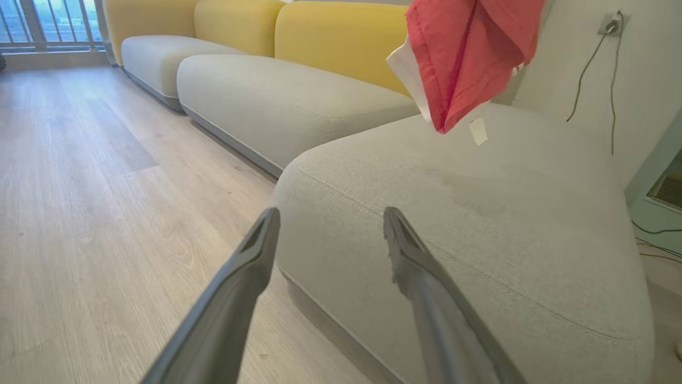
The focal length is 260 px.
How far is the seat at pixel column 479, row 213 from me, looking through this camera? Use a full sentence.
The range from the camera to the seat at pixel column 479, row 213 is 13.8 in.

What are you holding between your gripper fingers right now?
Nothing

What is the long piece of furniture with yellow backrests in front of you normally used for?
Sitting or lounging

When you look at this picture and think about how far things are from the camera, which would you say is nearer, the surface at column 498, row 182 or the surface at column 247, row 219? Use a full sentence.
Of the surface at column 498, row 182 and the surface at column 247, row 219, nearest the camera position is the surface at column 498, row 182.

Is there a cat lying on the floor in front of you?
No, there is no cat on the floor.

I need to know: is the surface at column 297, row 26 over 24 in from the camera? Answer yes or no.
yes

